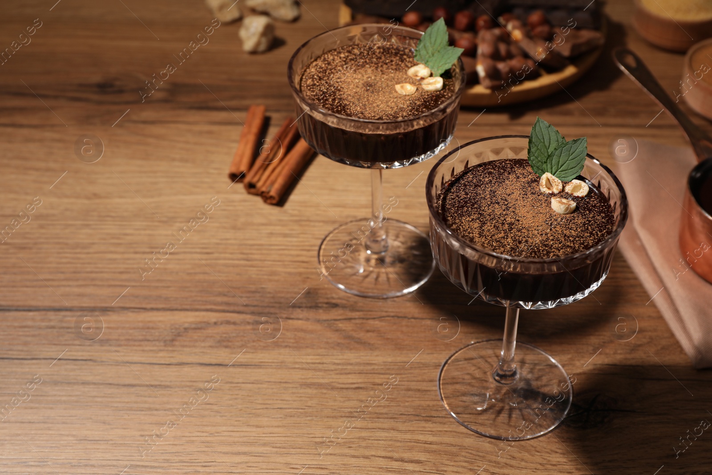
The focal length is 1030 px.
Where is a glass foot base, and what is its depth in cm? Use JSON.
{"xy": [503, 399], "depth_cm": 56.8}
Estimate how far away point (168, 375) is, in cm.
57.0
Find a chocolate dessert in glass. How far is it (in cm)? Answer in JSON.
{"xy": [517, 270], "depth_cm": 48.0}
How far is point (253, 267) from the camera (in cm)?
63.0
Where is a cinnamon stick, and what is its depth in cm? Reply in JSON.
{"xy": [247, 143], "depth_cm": 69.6}
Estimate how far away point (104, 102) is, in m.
0.749
